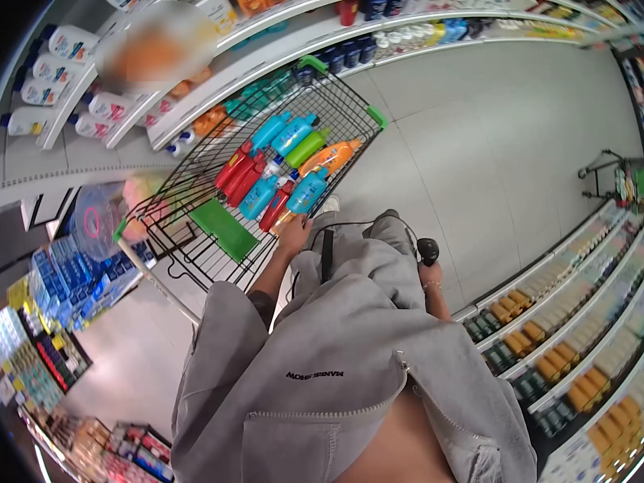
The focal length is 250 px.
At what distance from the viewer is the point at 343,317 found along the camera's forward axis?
13.31 inches

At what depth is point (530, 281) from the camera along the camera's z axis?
137.4cm

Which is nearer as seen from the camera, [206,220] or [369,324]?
[369,324]

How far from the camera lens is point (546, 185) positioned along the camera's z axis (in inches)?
54.10

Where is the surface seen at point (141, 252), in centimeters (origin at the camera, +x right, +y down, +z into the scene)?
(-90.7, 4.8, 100.4)

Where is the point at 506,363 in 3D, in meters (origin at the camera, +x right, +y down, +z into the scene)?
(1.111, 0.756, 1.073)

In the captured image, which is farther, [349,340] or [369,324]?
[369,324]

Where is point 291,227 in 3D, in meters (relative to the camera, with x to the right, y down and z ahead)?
(-0.079, -0.035, 0.648)

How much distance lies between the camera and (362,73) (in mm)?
1284

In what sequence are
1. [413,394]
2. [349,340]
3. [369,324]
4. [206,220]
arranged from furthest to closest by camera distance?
[206,220] > [369,324] > [349,340] > [413,394]

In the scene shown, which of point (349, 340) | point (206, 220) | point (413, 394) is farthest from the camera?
point (206, 220)

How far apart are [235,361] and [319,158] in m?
0.837

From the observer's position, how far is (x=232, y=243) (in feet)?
2.828

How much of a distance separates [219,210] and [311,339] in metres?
0.779

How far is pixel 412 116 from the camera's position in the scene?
4.489 feet

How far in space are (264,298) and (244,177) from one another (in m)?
0.624

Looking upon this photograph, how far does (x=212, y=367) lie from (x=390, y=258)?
38.5 cm

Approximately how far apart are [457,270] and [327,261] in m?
1.413

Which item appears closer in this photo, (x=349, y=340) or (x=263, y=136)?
(x=349, y=340)

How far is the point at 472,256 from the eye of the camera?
5.090 ft

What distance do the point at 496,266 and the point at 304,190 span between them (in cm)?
157.3

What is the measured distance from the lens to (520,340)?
3.653ft

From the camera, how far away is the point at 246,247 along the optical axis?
0.893m
